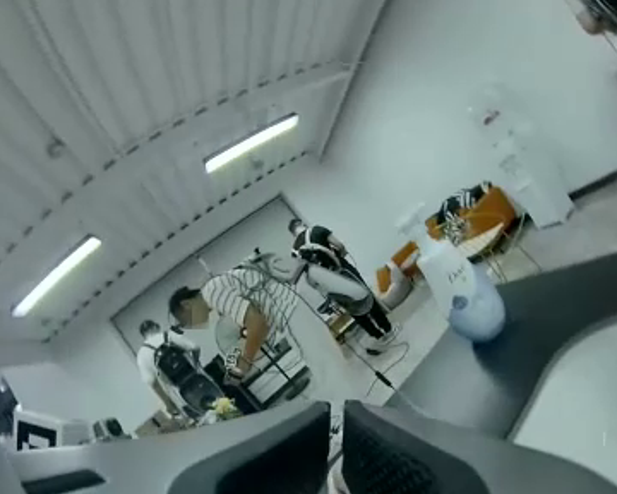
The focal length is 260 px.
(1) How far from the camera would you say the surface at (x=177, y=208) is? (Unit: feet) No need to be exact. Say it as you would aloud.
Solution: eleven feet
(2) The surface at (x=509, y=232) vs the surface at (x=256, y=191), which is nearer the lens?
Solution: the surface at (x=509, y=232)
(3) please estimate depth for the surface at (x=424, y=189)
(Unit: feet) No need to be exact. Say it as you would aloud.
Solution: eleven feet
(4) Let me know the depth of the surface at (x=561, y=167). (Unit: feet) No need to be exact. Say it as you would aloud.
Solution: six feet
